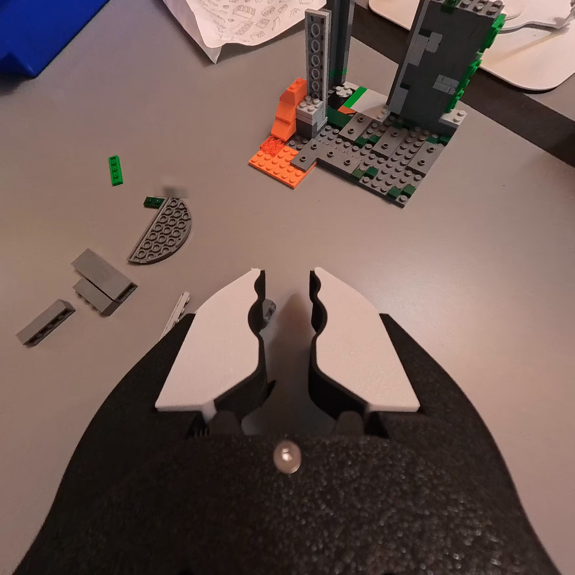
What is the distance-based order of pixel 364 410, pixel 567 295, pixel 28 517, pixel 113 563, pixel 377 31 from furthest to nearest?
1. pixel 377 31
2. pixel 567 295
3. pixel 28 517
4. pixel 364 410
5. pixel 113 563

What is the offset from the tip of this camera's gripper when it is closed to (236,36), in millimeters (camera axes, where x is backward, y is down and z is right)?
(-121, -267, -57)

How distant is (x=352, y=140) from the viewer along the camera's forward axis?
203mm

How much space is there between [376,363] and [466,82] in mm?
218

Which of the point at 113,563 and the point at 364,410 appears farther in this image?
the point at 364,410

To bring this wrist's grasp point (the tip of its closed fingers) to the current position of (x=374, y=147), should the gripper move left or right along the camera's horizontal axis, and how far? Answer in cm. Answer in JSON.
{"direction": "right", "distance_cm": 7.2}

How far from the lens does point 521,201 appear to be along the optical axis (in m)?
0.183

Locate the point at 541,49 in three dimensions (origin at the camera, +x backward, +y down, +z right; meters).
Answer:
(-0.237, -0.234, 0.250)

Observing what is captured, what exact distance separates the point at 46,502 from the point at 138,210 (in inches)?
7.54

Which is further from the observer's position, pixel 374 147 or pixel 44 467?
pixel 374 147

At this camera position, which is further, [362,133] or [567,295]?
[362,133]

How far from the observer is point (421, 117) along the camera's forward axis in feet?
0.663

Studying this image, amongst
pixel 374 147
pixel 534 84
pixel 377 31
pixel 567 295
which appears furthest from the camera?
pixel 377 31

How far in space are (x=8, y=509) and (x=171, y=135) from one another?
28.2 cm

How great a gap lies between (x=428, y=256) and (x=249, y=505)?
178 millimetres

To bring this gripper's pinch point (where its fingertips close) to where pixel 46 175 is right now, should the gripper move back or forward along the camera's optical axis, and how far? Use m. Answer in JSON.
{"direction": "forward", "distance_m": 0.070}

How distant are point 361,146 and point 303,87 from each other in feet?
0.209

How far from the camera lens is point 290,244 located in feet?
0.589

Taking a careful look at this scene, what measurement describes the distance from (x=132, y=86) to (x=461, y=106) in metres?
0.326

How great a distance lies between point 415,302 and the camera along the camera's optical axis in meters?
0.160

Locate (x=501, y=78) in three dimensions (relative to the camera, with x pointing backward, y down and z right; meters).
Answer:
(-0.226, -0.196, 0.200)

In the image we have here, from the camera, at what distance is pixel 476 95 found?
8.84 inches

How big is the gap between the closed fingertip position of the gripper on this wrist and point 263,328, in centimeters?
4.2

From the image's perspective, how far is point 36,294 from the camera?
0.571ft

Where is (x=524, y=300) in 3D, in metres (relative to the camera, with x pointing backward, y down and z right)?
(-0.157, 0.009, 0.155)

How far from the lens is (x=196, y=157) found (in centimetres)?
21.4

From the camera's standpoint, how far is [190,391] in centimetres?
6.6
